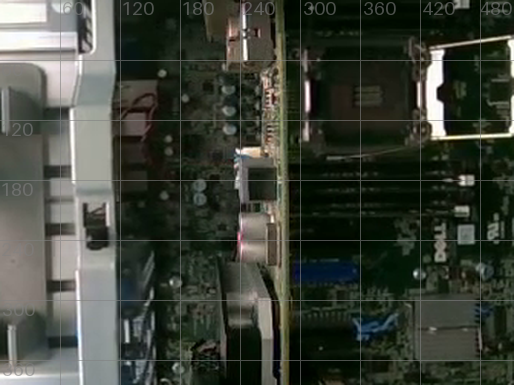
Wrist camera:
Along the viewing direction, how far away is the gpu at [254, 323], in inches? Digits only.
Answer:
5.3
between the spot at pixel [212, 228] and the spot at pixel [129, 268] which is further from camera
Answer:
spot at pixel [212, 228]
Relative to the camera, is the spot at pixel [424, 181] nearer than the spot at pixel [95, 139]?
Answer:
No
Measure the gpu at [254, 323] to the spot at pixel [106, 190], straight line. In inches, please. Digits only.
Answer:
5.1
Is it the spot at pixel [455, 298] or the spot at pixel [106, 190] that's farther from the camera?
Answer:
spot at pixel [455, 298]
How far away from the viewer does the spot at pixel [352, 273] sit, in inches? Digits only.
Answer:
16.1
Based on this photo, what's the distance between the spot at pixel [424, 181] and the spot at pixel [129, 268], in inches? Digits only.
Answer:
8.5
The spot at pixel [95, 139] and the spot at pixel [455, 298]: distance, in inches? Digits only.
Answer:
11.0
